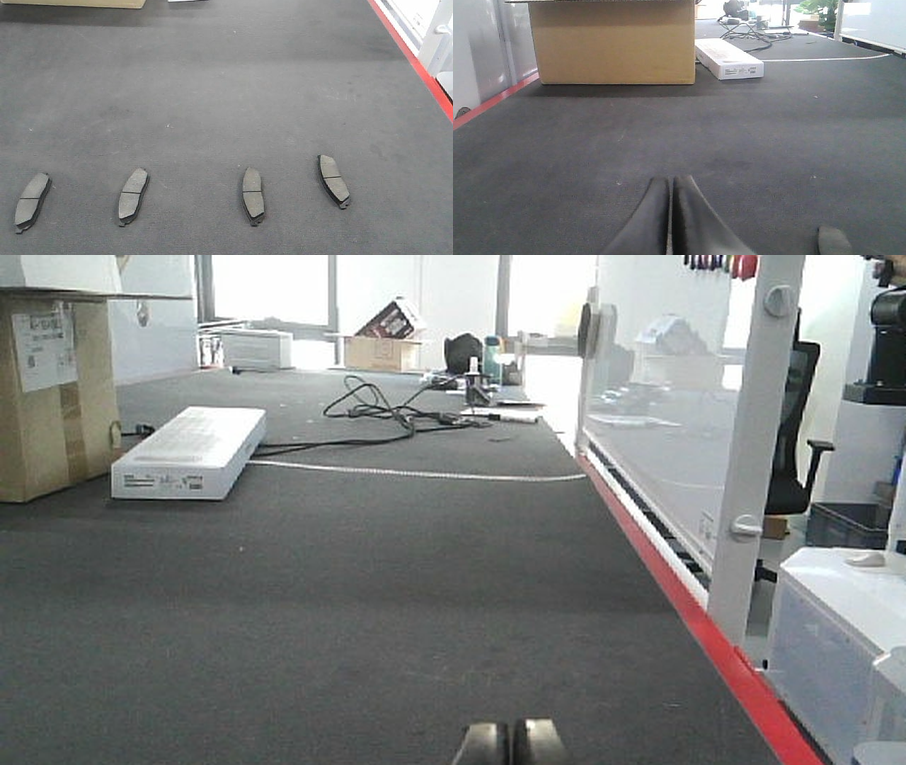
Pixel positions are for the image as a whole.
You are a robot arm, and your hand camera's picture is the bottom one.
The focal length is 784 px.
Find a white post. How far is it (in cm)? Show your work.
Location: (750, 434)
Edges: (732, 433), (775, 440)
Apparent size = sqrt((775 - 732)^2 + (440 - 433)^2) = 44 px
Actual size ≈ 4.3 cm
Depth = focal length * actual size / apparent size = 784 * 4.3 / 44 = 76.6 cm
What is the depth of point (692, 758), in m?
0.51
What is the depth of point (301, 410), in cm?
202.7
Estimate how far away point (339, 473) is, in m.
1.29
